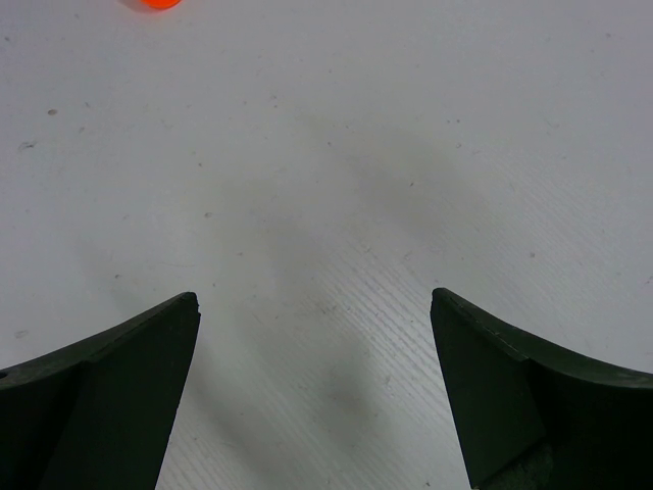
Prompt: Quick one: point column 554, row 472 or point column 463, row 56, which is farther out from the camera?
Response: Point column 463, row 56 is farther.

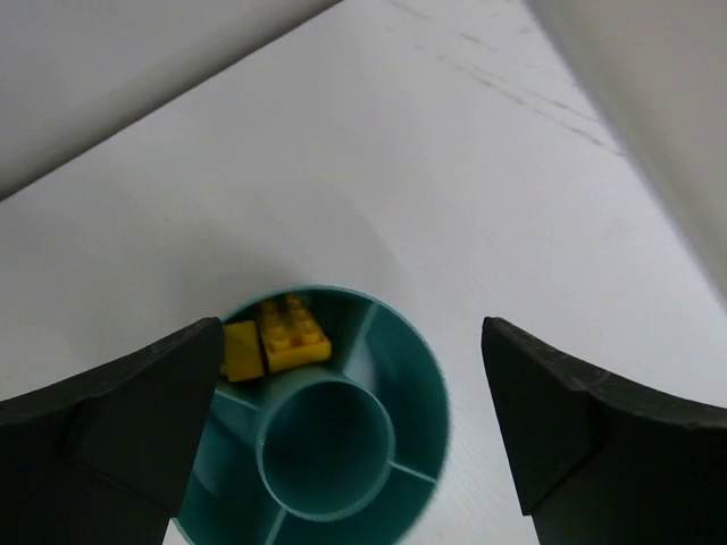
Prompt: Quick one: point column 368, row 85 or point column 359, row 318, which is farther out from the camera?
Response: Point column 368, row 85 is farther.

